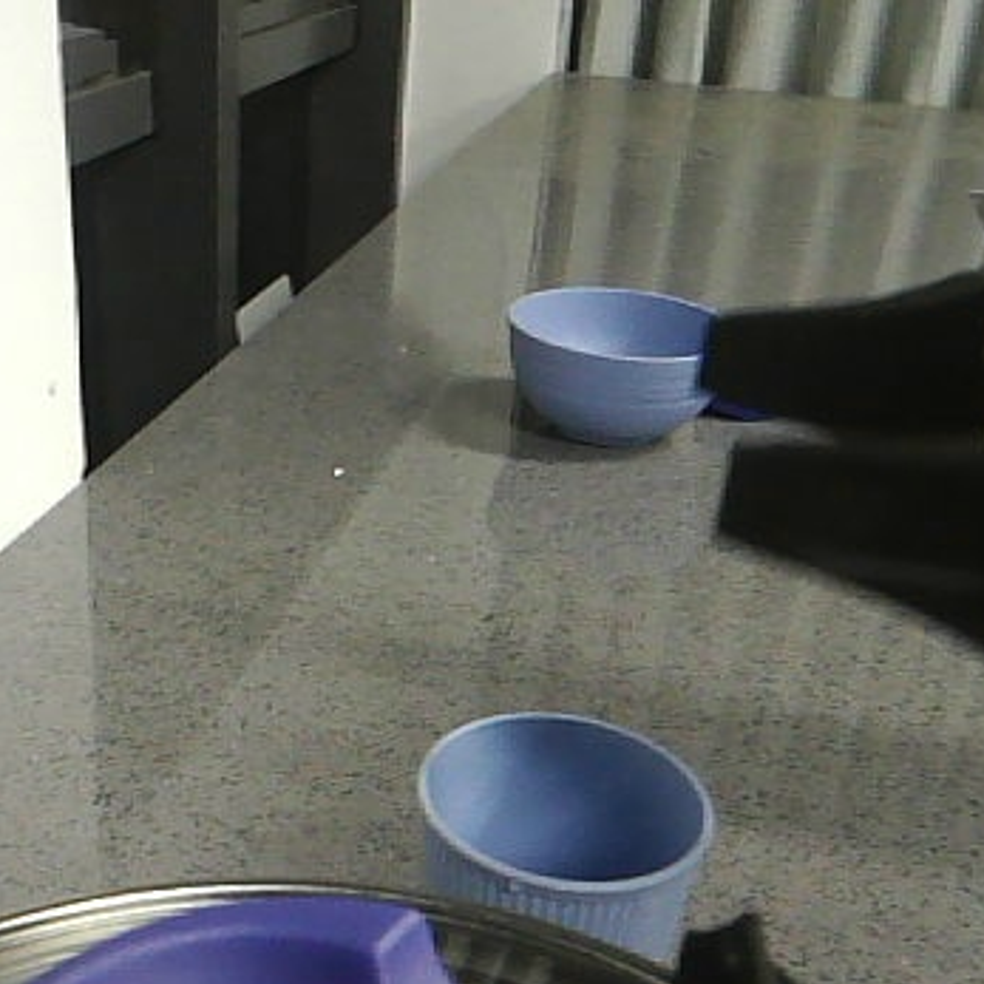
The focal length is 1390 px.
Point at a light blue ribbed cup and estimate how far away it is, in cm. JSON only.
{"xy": [565, 820], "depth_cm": 43.5}
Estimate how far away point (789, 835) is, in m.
0.555
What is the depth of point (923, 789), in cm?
58.7
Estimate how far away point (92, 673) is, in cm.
62.0
